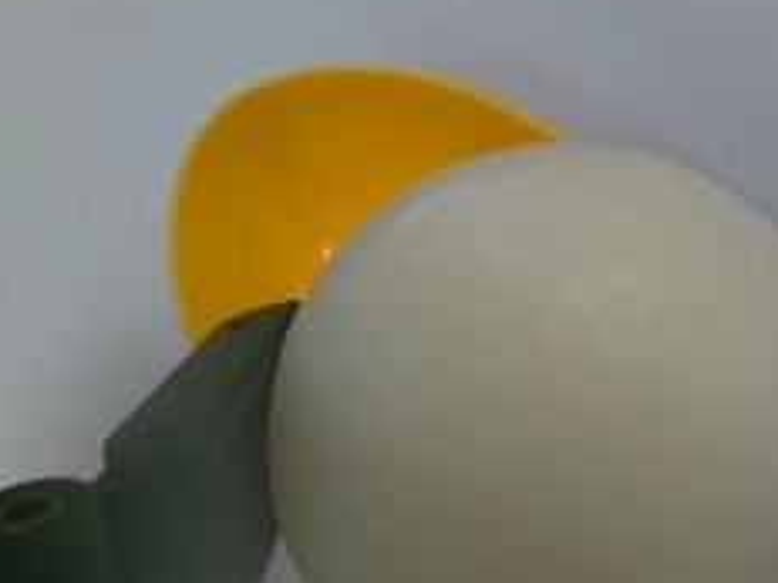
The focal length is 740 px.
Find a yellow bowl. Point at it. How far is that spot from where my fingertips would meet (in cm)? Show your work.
Where the fingertips would meet: pixel (545, 345), depth ≈ 11.2 cm
Yellow bowl: pixel (331, 136), depth ≈ 14.5 cm
Ahead = object depth − fingertip depth = 14.5 − 11.2 = 3.3 cm
Right of the fingertips ≈ -4.0 cm
Down from the fingertips ≈ -3.9 cm
Straight-line distance = √(ahead² + right² + down²) = √(3.3² + (-4.0)² + (-3.9)²) = 6.5 cm
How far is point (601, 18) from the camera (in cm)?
19.9
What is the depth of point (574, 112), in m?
0.19
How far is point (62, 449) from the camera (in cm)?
18.5
